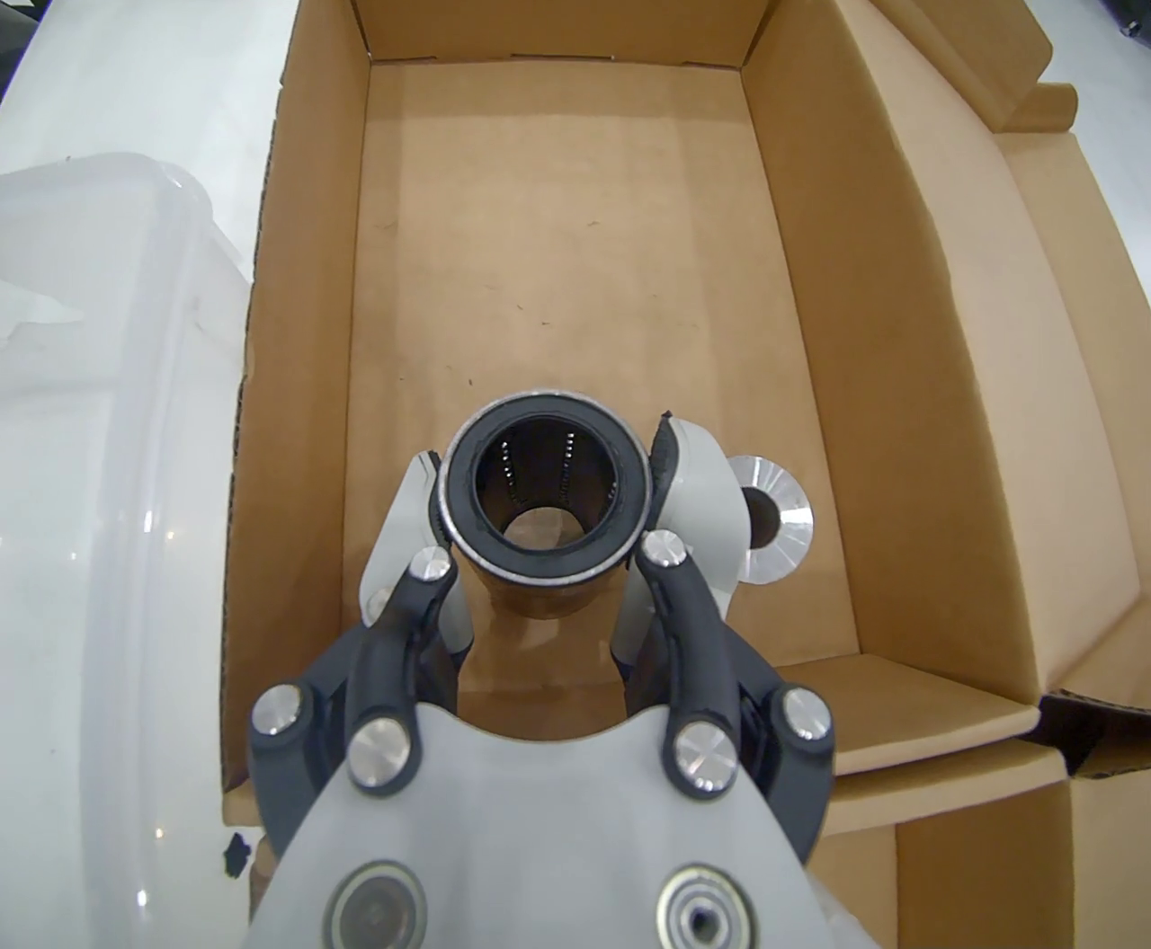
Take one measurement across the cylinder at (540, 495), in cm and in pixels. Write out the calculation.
Actual span ≈ 5.1 cm
Edges: (478, 571), (610, 412)
Span in the image = √((610 − 478)² + (571 − 412)²) = 207 px
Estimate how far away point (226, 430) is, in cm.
10.6
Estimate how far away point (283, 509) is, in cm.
12.4
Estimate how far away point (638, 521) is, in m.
0.10
